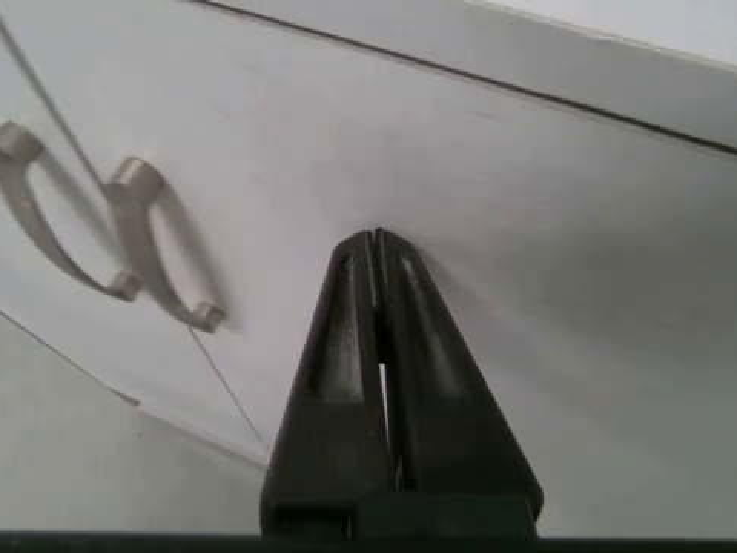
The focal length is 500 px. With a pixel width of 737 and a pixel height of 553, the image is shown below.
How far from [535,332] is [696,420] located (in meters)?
0.061

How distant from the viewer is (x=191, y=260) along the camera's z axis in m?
0.197

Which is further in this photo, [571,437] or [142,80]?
[571,437]

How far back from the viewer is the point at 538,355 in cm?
16.4

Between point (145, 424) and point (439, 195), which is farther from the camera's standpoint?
point (145, 424)

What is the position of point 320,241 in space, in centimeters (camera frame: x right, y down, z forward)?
(-1.5, -1.1, 15.3)

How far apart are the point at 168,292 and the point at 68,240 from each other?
0.213 ft

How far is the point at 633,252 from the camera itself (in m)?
0.114

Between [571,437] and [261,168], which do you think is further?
[571,437]

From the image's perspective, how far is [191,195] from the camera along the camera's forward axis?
15.6 centimetres

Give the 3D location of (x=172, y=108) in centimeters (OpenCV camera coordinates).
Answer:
(-5.0, -4.3, 12.6)

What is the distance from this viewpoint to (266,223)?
0.156 metres

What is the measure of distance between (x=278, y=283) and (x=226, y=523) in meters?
0.775

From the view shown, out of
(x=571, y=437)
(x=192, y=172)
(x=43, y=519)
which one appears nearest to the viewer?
(x=192, y=172)

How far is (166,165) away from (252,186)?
2.9 cm

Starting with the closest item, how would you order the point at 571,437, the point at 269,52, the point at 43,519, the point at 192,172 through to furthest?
1. the point at 269,52
2. the point at 192,172
3. the point at 571,437
4. the point at 43,519

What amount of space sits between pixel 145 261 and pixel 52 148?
1.85 inches

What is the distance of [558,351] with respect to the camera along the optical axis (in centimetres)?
15.7

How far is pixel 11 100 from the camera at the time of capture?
14.6 centimetres

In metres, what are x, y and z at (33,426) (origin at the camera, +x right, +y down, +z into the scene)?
(-0.593, 0.265, 0.856)

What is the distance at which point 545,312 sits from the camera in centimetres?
14.3

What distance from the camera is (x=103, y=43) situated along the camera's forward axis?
0.378 feet

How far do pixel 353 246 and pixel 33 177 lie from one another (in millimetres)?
134
